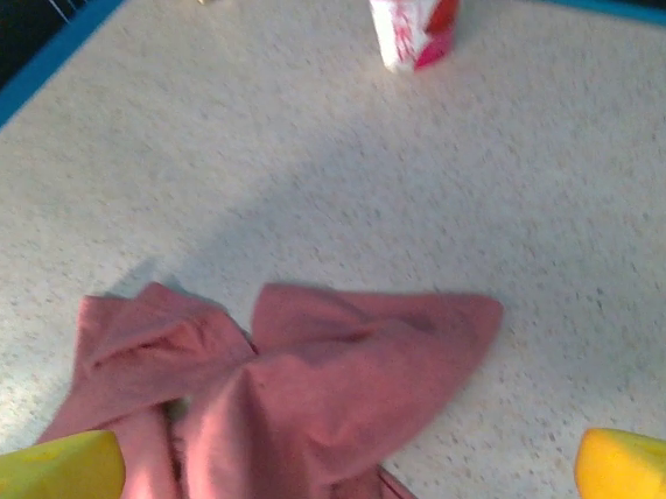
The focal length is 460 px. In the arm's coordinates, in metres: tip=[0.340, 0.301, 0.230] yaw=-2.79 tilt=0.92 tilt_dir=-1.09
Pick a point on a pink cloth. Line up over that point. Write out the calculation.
Pink cloth: pixel (265, 472)
Spot straight below the gripper: (405, 486)
Offset right in the image ≈ -0.071 m
Offset up in the image ≈ 0.006 m
Image right, in the arm's axes = (cos(yaw), sin(yaw)) = (cos(-2.79), sin(-2.79)) = (-0.939, -0.344)
Image up, in the arm's axes = (-sin(yaw), cos(yaw)) = (0.344, -0.939)
Move = offset right × image right + offset up × image up = -0.071 × (-0.939, -0.344) + 0.006 × (0.344, -0.939) = (0.069, 0.019) m
Target = tip + move = (0.340, 0.301) + (0.069, 0.019) = (0.409, 0.320) m
Length of the move = √(0.069² + 0.019²) = 0.072 m
Lined up before moving (within 0.02 m)? 0.072 ≥ 0.02, so no
